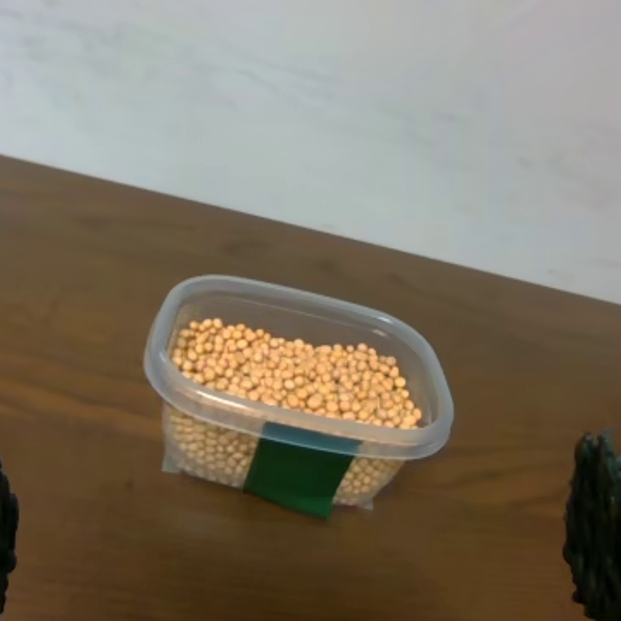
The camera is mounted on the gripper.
How big is the sideways gap from the hand to the beans at x=294, y=373, and which way? In m, please. Answer in JSON. Use signs: + is right.
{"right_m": 0.007}
